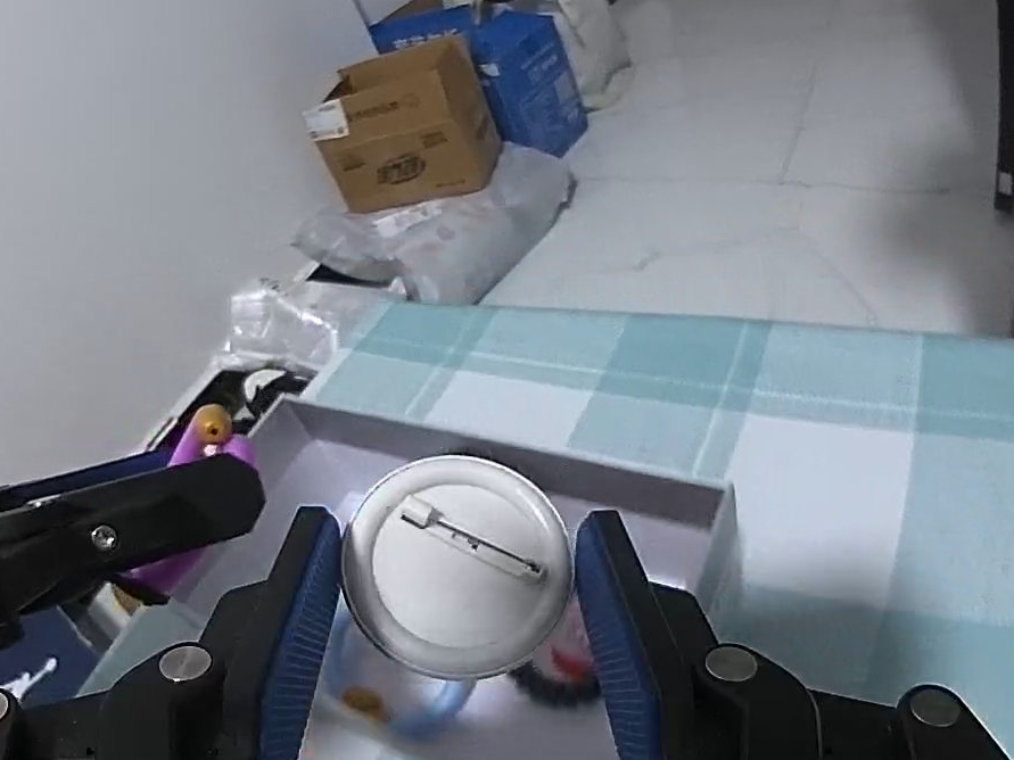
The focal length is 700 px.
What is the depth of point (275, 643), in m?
0.081
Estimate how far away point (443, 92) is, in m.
1.032
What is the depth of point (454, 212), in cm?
111.2
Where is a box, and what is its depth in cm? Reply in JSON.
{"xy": [406, 127], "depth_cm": 108.3}
